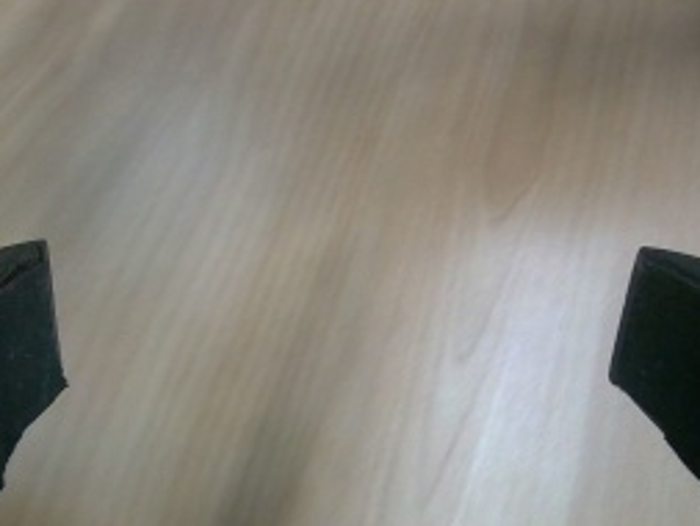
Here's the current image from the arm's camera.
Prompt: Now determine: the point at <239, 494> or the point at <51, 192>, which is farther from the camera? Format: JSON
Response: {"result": "point at <51, 192>"}

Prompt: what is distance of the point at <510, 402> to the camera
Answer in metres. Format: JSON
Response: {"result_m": 0.219}

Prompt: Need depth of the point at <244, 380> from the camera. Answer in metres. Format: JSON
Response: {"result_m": 0.208}

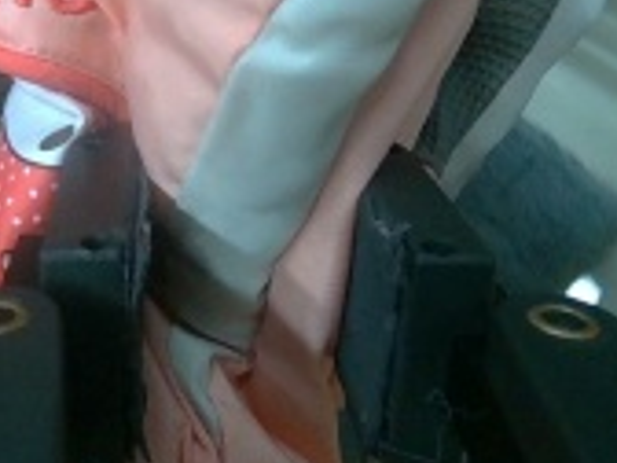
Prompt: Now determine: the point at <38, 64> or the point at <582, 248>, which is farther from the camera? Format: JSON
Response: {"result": "point at <582, 248>"}

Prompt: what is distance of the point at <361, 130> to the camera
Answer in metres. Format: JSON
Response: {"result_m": 0.079}

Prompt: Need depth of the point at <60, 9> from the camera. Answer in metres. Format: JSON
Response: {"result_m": 0.083}

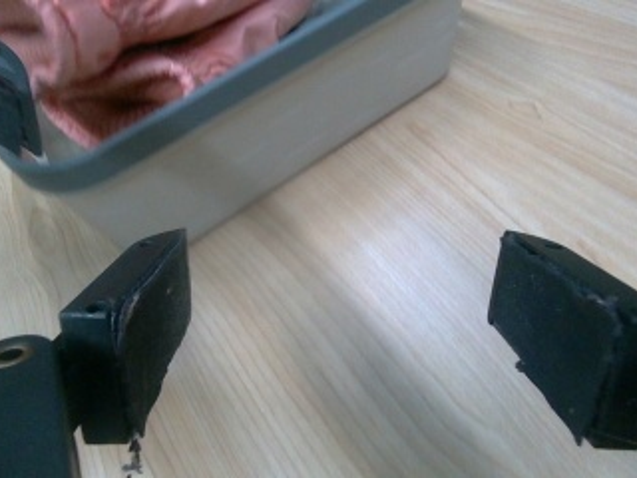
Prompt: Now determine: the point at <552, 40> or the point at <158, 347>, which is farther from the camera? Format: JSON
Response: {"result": "point at <552, 40>"}

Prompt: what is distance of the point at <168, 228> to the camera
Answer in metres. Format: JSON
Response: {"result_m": 0.221}

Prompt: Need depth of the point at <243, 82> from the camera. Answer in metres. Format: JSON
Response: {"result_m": 0.184}

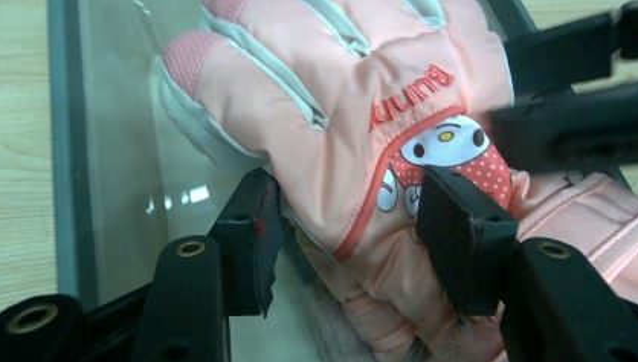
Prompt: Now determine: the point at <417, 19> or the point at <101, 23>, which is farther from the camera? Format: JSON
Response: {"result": "point at <101, 23>"}

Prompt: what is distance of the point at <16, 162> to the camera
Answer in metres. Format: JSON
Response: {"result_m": 0.175}

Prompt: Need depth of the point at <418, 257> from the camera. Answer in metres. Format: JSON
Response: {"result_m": 0.093}

